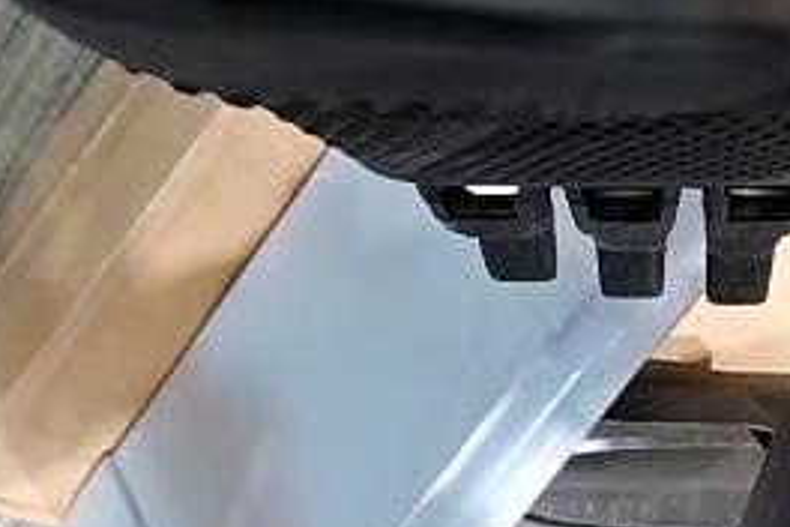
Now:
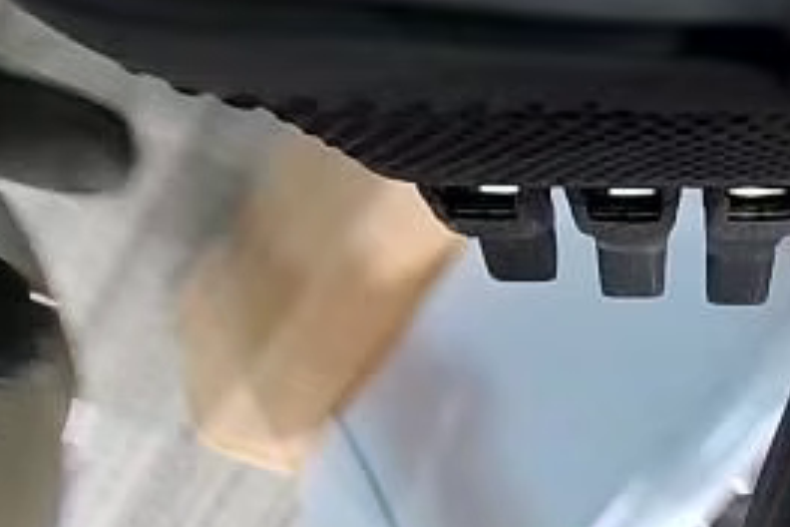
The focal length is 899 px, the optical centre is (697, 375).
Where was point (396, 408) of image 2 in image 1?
[171, 442]
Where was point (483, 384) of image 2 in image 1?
[267, 412]
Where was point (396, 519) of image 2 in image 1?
out of view
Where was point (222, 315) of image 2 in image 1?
out of view
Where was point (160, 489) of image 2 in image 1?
out of view
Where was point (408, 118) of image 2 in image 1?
on the gripper
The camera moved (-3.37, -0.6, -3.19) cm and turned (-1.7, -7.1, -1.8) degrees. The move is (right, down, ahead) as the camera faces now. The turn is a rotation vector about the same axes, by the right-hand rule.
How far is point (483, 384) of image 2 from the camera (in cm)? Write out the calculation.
Same point in image 1: (267, 412)
Lens distortion: small
Without the rotation = (267, 412) rotated by (1.7, 7.1, 1.8) degrees = (397, 373)
Parallax in x = 397 - 483 = -86 px
Pixels from centre = 397 - 697 = -300 px
Depth = (focal length * move right - pixels from centre * move ahead) / parallax = (899 * (-3.37) - (-300) * (-3.19)) / (-86) = (-3029.63 - 957) / (-86) = -3986.63 / (-86) = 46.4 cm
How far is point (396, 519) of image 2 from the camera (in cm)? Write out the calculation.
Same point in image 1: out of view, so can't triangulate
Depth: about 47.6 cm
